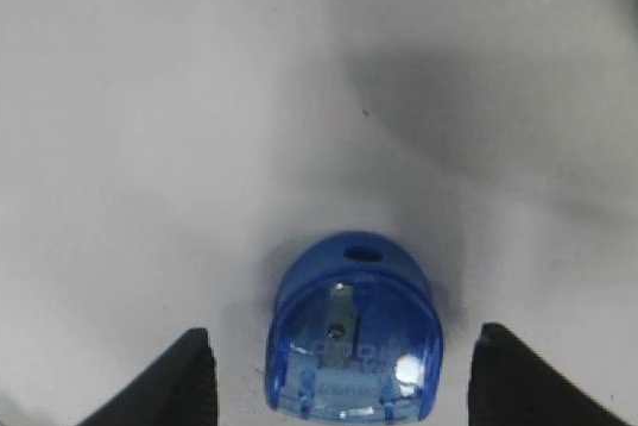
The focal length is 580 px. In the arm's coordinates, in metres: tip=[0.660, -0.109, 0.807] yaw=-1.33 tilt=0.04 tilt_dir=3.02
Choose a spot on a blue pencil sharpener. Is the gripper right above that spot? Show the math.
Blue pencil sharpener: pixel (355, 344)
Spot straight below the gripper: (340, 342)
Error right in the picture ≈ 0.003 m
Error up in the picture ≈ 0.001 m
Picture right, in the arm's axes = (cos(yaw), sin(yaw)) = (cos(-1.33), sin(-1.33)) = (0.238, -0.971)
Picture up, in the arm's axes = (-sin(yaw), cos(yaw)) = (0.971, 0.238)
Move = error right × picture right + error up × picture up = 0.003 × (0.238, -0.971) + 0.001 × (0.971, 0.238) = (0.002, -0.003) m
Target = tip + move = (0.660, -0.109) + (0.002, -0.003) = (0.662, -0.112) m
Length of the move = √(0.002² + (-0.003)²) = 0.004 m
Lined up (within 0.02 m)? 0.004 < 0.02, so yes
